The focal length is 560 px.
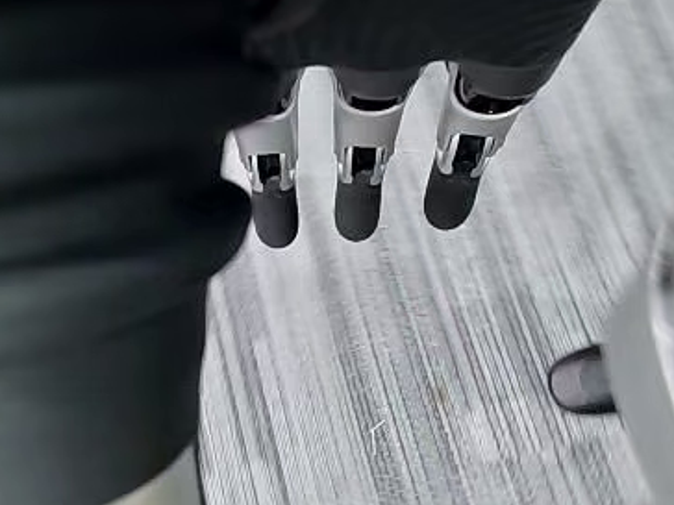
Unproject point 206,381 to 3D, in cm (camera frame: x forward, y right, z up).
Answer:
(63.0, -15.0, -15.0)

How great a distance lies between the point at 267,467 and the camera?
0.588 metres

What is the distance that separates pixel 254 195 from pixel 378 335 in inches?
17.18

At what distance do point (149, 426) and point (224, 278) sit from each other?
23.21 inches

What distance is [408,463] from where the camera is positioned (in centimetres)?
54.8

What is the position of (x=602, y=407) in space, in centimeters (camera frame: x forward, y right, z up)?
(50.9, 24.0, -14.2)

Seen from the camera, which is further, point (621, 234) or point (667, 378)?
point (621, 234)

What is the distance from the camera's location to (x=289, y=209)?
17.2 centimetres

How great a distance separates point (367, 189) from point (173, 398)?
0.408 feet

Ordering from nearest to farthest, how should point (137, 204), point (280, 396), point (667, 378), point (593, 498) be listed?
point (137, 204)
point (667, 378)
point (593, 498)
point (280, 396)

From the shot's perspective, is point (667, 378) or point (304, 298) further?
point (304, 298)

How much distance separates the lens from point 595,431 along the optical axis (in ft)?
1.668

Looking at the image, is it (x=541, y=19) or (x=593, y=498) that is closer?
(x=541, y=19)

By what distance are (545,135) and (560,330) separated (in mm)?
192

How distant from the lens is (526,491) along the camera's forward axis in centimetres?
51.5

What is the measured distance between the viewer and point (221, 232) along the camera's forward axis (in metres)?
0.065

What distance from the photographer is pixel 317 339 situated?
23.56 inches

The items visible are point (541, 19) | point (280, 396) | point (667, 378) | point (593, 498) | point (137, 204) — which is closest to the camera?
point (137, 204)

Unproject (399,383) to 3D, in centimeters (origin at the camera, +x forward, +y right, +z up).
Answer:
(56.5, 6.3, -13.4)

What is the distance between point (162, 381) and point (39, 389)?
0.014m

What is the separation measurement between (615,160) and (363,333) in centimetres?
29.5

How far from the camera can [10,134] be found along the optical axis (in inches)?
1.64

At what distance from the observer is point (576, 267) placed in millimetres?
538
